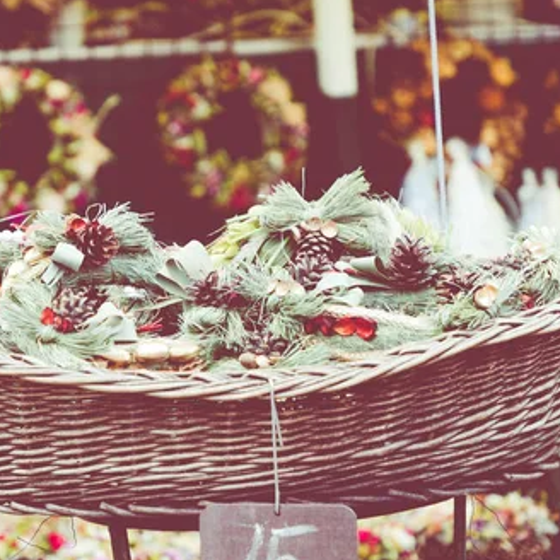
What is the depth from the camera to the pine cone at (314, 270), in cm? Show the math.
Edge pixels: (326, 257), (301, 285)
Real size across the line of sight ≈ 4.9 cm
Size in pixels = √((326 - 301)² + (285 - 257)²) = 38 px
Focal length ≈ 1300 px
Depth = focal length · real size / size in pixels = 1300 · 4.9 / 38 = 167.6 cm
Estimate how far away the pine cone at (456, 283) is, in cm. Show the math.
Edge pixels: (435, 289), (478, 275)
Real size across the line of sight ≈ 5.8 cm
Size in pixels = √((478 - 435)² + (289 - 275)²) = 45 px
Depth = focal length · real size / size in pixels = 1300 · 5.8 / 45 = 167.6 cm
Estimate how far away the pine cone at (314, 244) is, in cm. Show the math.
Edge pixels: (296, 244), (339, 244)
Real size across the line of sight ≈ 5.8 cm
Size in pixels = 339 - 296 = 43 px
Depth = focal length · real size / size in pixels = 1300 · 5.8 / 43 = 175.3 cm
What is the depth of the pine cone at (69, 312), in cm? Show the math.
Edge pixels: (93, 286), (58, 332)
Real size across the line of sight ≈ 7.0 cm
Size in pixels = √((93 - 58)² + (332 - 286)²) = 58 px
Depth = focal length · real size / size in pixels = 1300 · 7.0 / 58 = 156.9 cm
